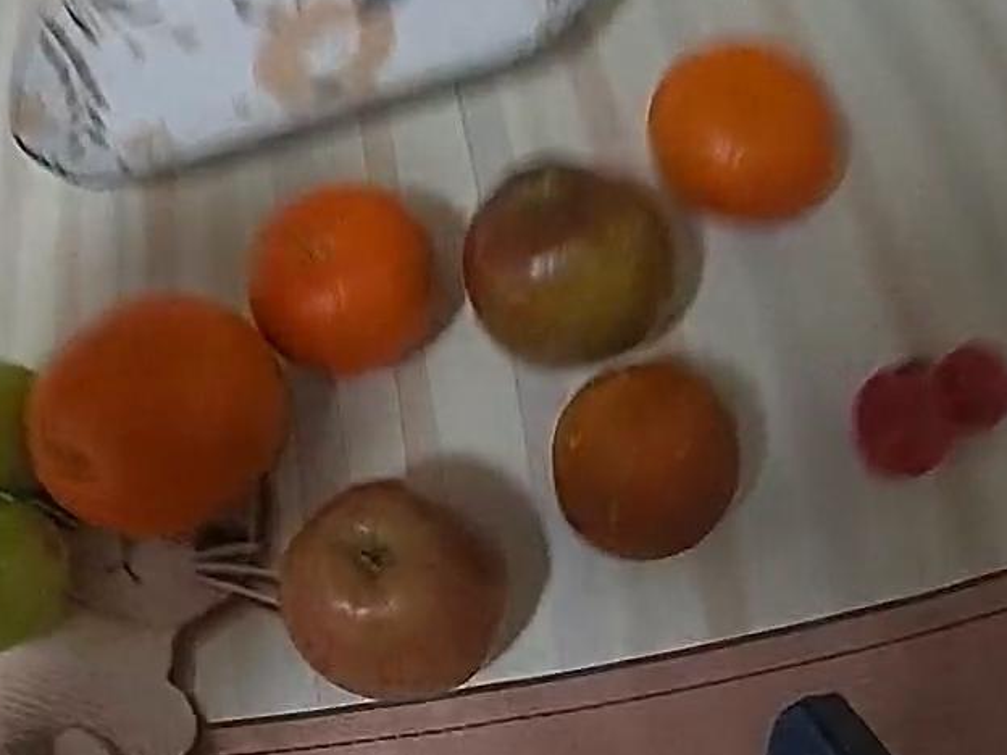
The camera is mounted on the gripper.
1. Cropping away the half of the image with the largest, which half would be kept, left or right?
Right.
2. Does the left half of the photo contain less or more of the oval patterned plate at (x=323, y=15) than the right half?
More.
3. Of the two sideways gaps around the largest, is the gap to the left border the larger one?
No.
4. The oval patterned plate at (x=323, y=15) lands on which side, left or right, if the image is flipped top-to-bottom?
Left.
